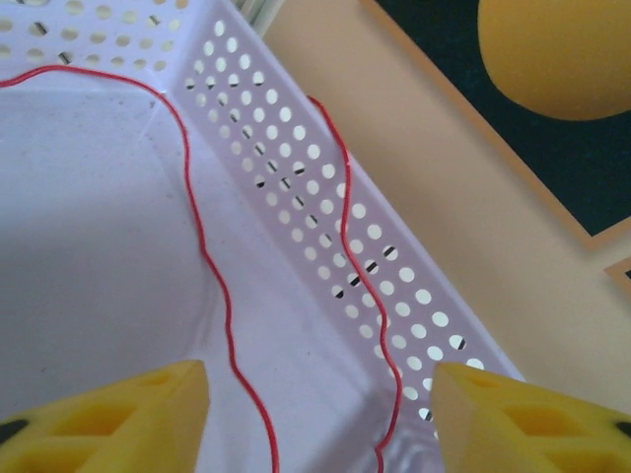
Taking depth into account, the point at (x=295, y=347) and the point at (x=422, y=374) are 7.5 cm apart.
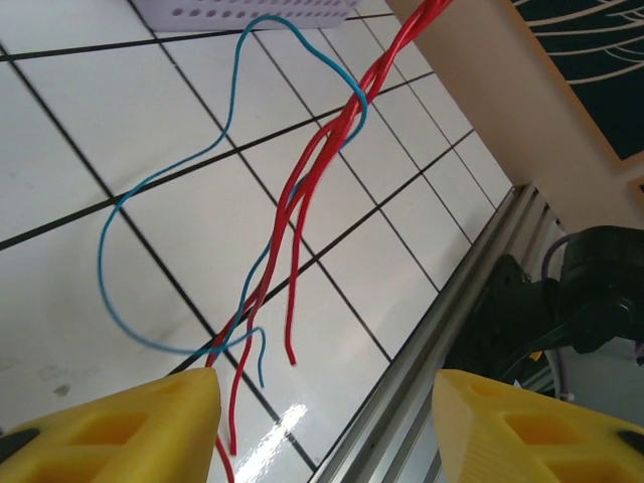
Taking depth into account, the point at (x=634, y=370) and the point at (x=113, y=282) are 69.2 cm apart.
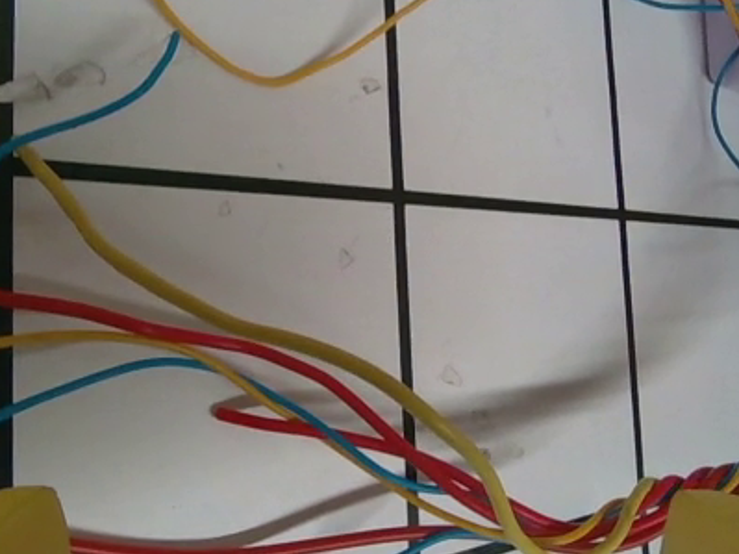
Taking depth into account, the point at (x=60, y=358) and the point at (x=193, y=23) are 8.2 cm apart.
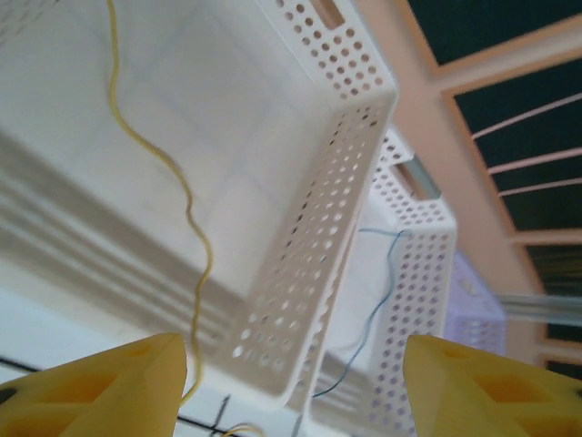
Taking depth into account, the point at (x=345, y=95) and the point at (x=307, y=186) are 11.6 cm apart.
